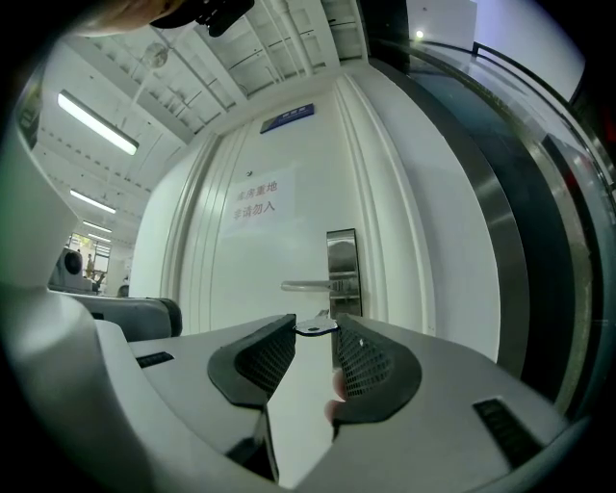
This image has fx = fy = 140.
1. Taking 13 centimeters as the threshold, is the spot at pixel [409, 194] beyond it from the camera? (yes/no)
Yes
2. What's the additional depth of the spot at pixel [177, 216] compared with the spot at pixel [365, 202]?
The spot at pixel [177, 216] is 27.0 centimeters farther back.
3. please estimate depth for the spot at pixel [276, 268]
It's 37.5 centimeters away.
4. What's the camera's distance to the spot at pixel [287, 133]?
I'd estimate 54.8 centimeters.
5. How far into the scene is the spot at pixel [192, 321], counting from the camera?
It's roughly 43.0 centimeters from the lens.
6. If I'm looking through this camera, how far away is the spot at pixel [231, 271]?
It's 42.3 centimeters away.
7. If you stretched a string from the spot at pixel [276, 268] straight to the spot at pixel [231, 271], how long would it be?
I get 17.0 centimeters.
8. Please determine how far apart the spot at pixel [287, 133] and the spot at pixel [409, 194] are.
I get 57.0 centimeters.
